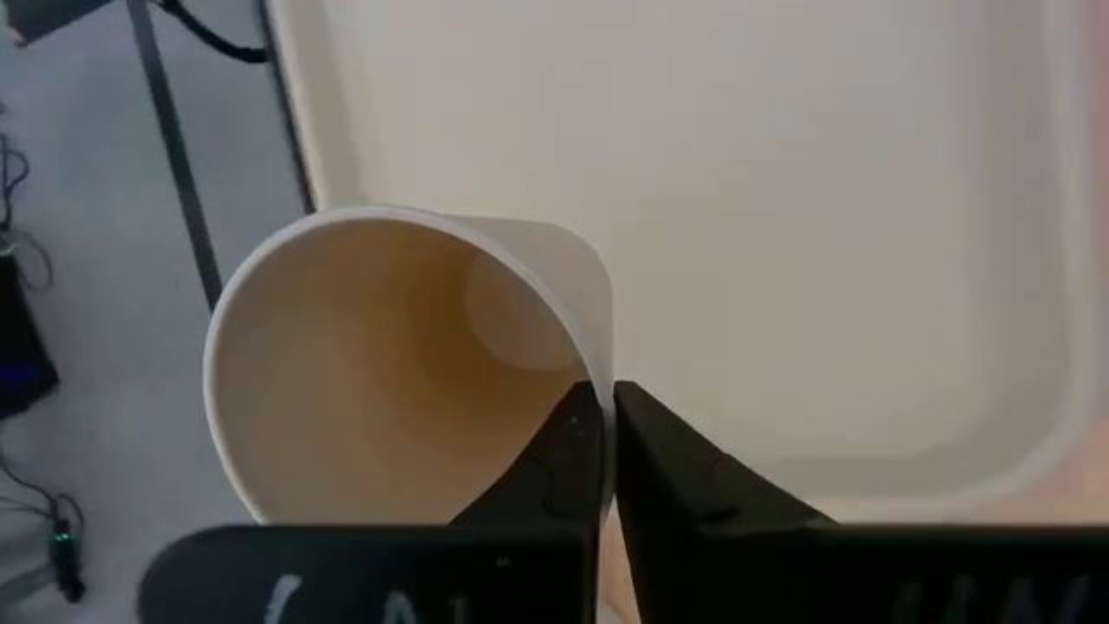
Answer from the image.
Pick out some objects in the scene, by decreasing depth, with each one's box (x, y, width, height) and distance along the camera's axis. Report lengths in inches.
1. black electronic device: [49, 517, 36, 86], 77.4 in
2. black cable: [0, 227, 54, 64], 77.1 in
3. black electronic device: [0, 253, 59, 166], 76.2 in
4. white plastic tray: [267, 0, 833, 518], 10.1 in

